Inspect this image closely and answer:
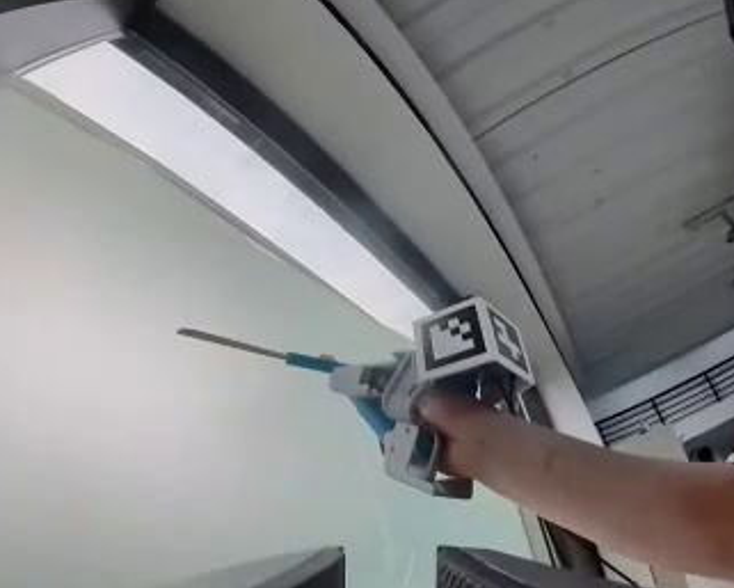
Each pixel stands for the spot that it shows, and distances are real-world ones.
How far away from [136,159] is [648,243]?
2581mm

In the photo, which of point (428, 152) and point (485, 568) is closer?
point (485, 568)

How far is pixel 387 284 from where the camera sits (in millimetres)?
1357

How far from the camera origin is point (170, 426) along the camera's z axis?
31.4 centimetres

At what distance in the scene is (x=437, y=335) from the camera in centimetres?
28.4

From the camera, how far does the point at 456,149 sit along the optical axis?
1287 millimetres

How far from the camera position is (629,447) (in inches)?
60.50

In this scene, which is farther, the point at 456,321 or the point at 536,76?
the point at 536,76

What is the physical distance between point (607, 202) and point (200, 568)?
2210mm

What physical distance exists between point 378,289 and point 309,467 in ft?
2.896

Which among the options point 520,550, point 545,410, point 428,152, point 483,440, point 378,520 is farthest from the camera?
point 545,410

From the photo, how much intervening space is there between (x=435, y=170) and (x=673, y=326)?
119.32 inches

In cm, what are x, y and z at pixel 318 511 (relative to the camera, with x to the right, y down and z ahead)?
(-6.7, 27.6, 38.5)

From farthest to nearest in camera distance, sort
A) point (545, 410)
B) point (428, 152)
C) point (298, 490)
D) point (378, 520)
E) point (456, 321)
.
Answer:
point (545, 410)
point (428, 152)
point (378, 520)
point (298, 490)
point (456, 321)

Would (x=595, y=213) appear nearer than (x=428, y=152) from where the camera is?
No

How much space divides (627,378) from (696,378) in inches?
37.23

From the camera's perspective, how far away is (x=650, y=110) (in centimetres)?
132.5

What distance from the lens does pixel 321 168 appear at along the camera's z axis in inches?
45.13

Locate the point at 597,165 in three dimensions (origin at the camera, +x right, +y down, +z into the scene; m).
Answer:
(1.122, -0.694, 1.544)

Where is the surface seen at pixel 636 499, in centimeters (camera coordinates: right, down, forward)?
(17.8, 12.5, 16.0)

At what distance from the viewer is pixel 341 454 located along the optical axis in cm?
48.7

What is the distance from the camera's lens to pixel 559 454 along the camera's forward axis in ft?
0.680

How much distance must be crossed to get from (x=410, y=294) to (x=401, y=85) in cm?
78.7
